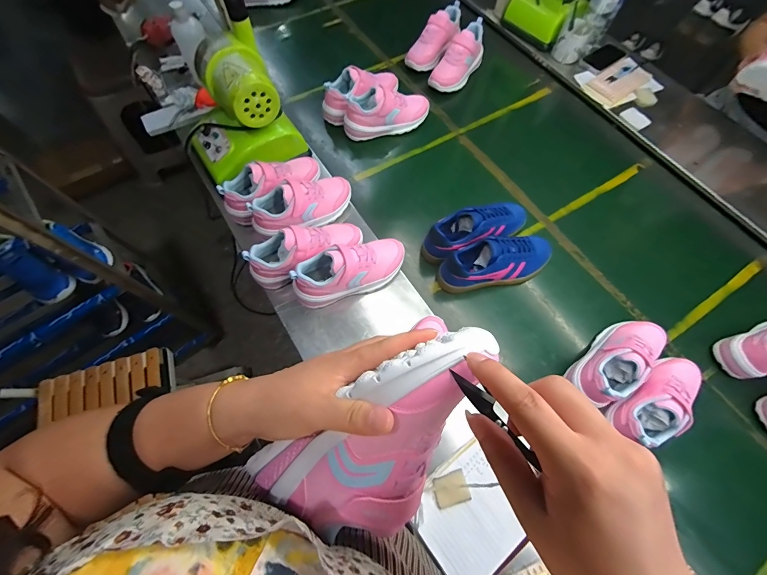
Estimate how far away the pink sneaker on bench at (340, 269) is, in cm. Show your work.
Edge pixels: (292, 286), (405, 251)
Actual size: about 22.9 cm
Size in pixels = sqrt((405 - 292)^2 + (286 - 251)^2) = 118 px
Focal length: about 320 px
Distance = focal length * actual size / size in pixels = 320 * 22.9 / 118 = 62.1 cm
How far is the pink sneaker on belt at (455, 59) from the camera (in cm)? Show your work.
Edge pixels: (482, 19), (437, 91)
Actual size: about 24.3 cm
Size in pixels = sqrt((482 - 437)^2 + (91 - 19)^2) = 85 px
Distance = focal length * actual size / size in pixels = 320 * 24.3 / 85 = 91.5 cm
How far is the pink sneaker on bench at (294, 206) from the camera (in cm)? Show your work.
Edge pixels: (252, 214), (351, 192)
Actual size: about 21.7 cm
Size in pixels = sqrt((351 - 252)^2 + (214 - 192)^2) = 101 px
Distance = focal length * actual size / size in pixels = 320 * 21.7 / 101 = 68.8 cm
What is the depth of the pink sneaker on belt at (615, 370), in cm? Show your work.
Edge pixels: (656, 324), (588, 398)
Actual size: about 18.7 cm
Size in pixels = sqrt((656 - 588)^2 + (398 - 324)^2) = 100 px
Distance = focal length * actual size / size in pixels = 320 * 18.7 / 100 = 59.8 cm
